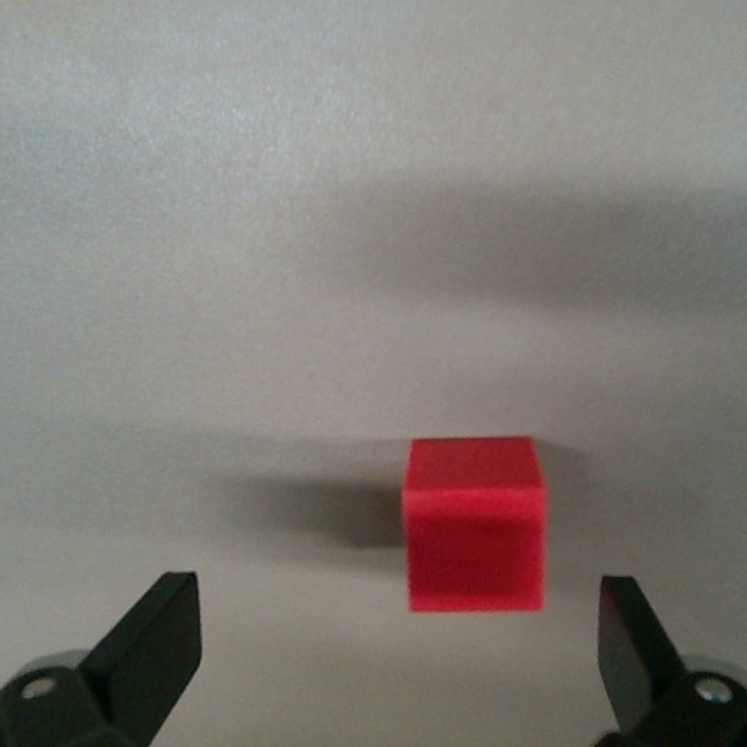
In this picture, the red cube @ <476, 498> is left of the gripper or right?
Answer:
right
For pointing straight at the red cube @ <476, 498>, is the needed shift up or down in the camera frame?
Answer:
up
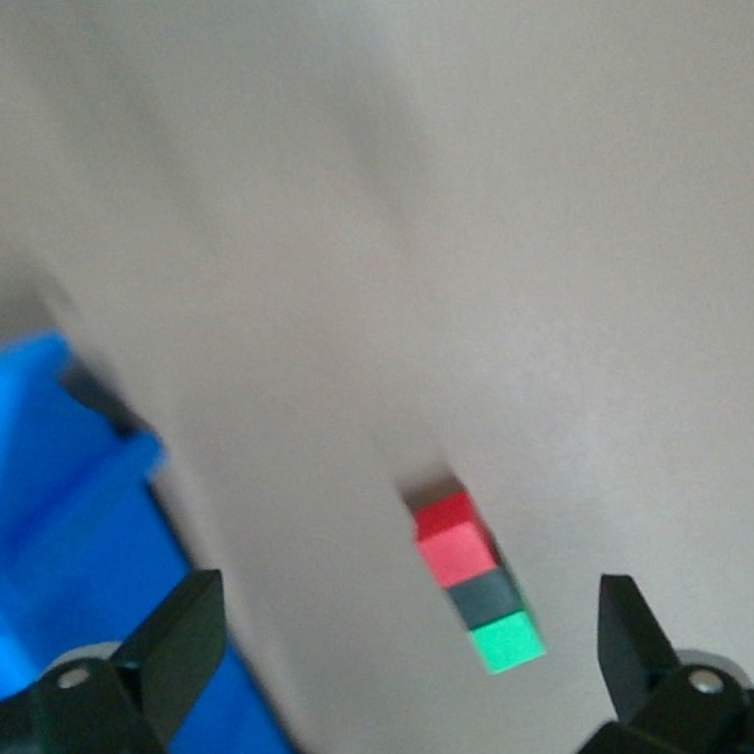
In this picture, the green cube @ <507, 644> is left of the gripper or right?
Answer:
right
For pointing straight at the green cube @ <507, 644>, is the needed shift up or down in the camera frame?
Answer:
down
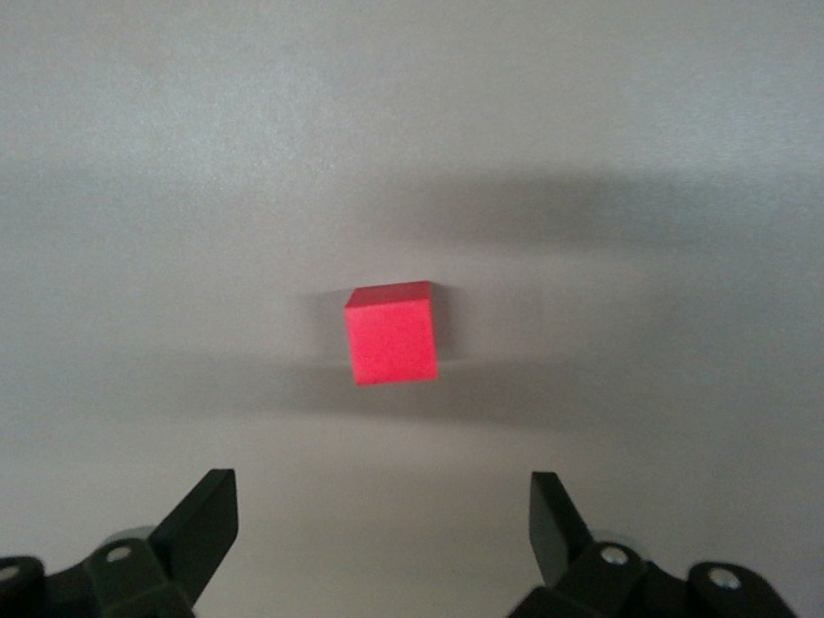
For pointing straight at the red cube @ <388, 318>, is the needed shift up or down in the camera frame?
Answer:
up
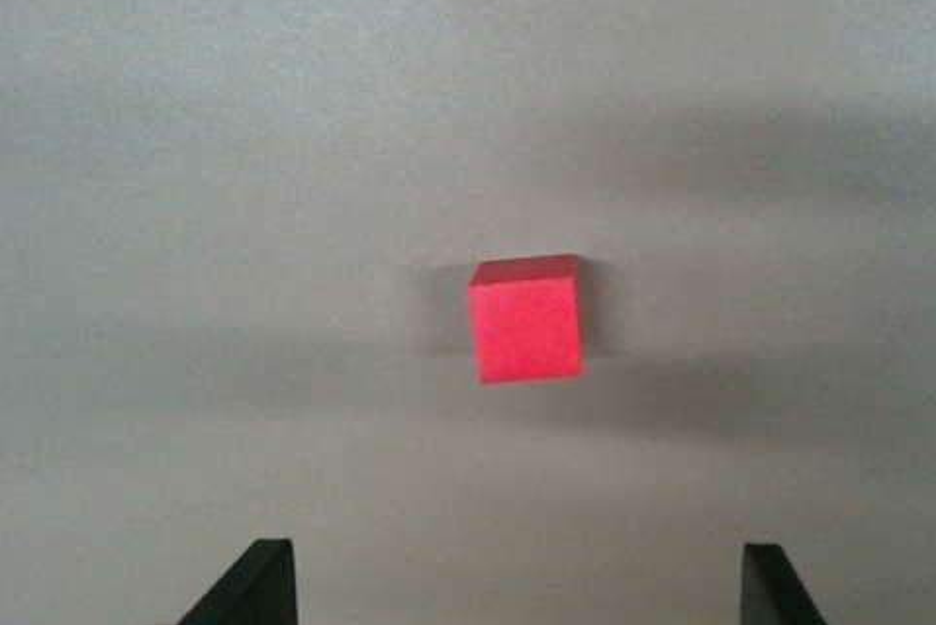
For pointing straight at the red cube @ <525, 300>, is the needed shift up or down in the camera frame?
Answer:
up
